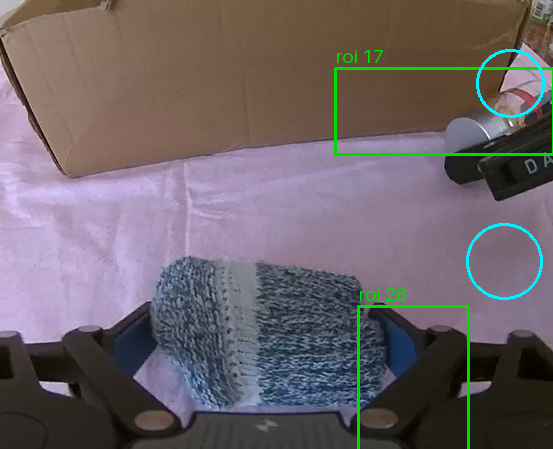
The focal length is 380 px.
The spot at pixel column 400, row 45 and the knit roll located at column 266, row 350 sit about 16 cm from each other.
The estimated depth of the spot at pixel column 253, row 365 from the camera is 11 cm.
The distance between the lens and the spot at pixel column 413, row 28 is 16 cm.
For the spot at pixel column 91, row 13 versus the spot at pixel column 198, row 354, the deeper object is the spot at pixel column 91, row 13.
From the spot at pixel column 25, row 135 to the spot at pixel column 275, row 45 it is 21 cm.
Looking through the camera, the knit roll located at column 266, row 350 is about 11 cm away.
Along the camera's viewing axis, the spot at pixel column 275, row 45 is 16 cm out.
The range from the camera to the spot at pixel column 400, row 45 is 17 cm.
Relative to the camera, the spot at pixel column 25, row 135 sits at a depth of 24 cm.
